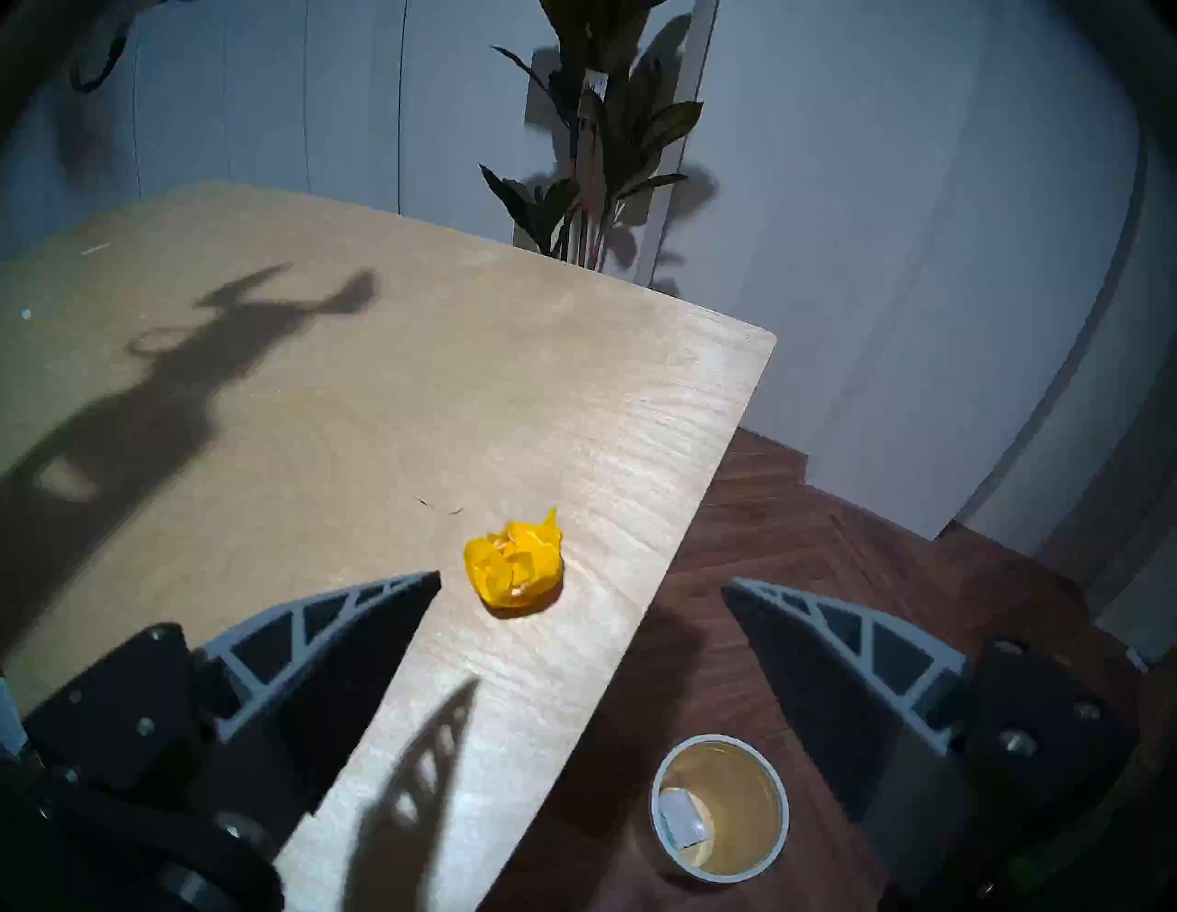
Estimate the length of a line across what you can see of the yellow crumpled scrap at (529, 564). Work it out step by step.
Actual span ≈ 3.7 cm
Endpoints: (471, 584), (561, 554)
Span in pixels = √((561 - 471)² + (584 - 554)²) = 95 px
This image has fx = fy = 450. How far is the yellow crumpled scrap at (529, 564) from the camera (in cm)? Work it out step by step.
Distance = focal length × actual span / span in pixels = 450 × 3.7 / 95 = 17.5 cm
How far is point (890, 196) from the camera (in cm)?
114.6
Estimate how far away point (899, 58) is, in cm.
93.2
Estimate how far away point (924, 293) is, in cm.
109.0
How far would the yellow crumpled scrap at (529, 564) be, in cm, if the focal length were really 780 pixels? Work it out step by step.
Distance = focal length × actual span / span in pixels = 780 × 3.7 / 95 = 30.4 cm
